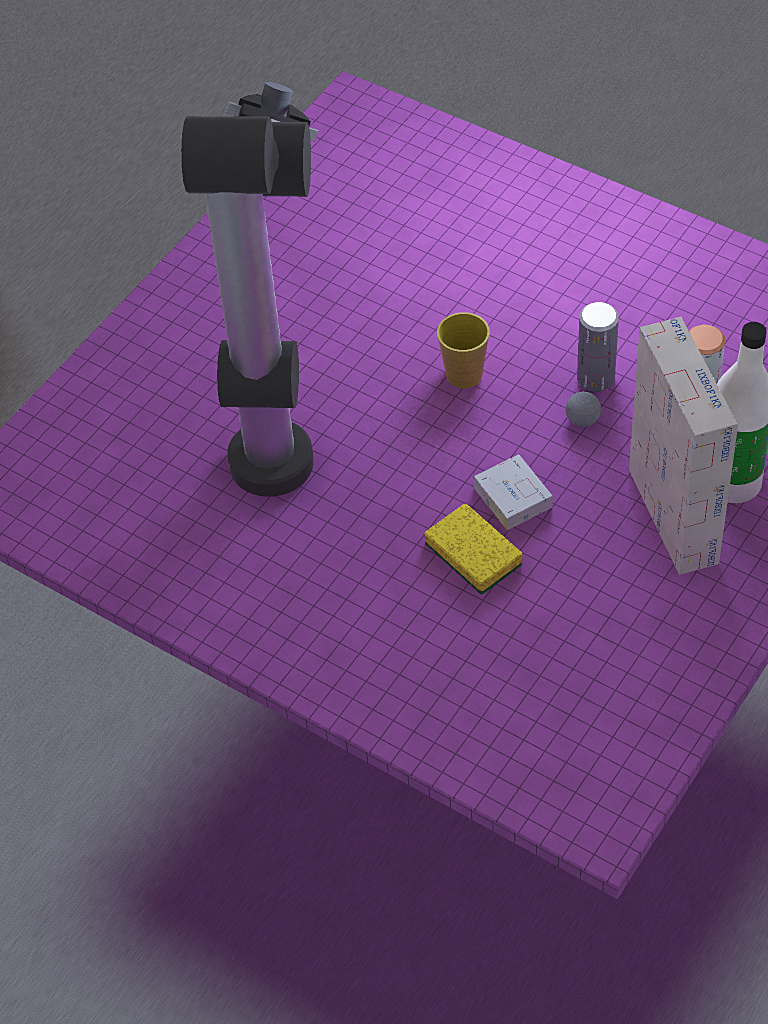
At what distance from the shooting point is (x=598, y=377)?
2.90 m

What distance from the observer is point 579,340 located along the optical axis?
2868mm

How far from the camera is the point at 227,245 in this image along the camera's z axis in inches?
98.44

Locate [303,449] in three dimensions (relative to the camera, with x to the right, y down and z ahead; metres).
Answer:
(-0.109, -0.085, 2.847)

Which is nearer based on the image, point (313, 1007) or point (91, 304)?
point (313, 1007)

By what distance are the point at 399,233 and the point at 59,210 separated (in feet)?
3.85

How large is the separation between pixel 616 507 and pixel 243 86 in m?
1.81

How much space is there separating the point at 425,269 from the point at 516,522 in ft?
1.60

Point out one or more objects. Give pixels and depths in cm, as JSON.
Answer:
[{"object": "cup", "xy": [463, 348], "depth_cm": 295.3}, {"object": "box", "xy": [513, 492], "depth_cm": 279.6}]

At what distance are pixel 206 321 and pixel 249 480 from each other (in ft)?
1.08

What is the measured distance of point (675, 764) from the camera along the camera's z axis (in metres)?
2.57

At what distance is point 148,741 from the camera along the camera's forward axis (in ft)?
11.01

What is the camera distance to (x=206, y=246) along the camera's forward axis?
3136mm

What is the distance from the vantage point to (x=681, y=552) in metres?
2.70

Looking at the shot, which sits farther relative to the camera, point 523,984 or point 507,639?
point 523,984

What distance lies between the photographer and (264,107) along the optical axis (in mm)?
2816

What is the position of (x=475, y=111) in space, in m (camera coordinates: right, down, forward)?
(0.183, -0.802, 4.205)

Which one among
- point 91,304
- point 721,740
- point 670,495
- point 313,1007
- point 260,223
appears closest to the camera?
point 260,223
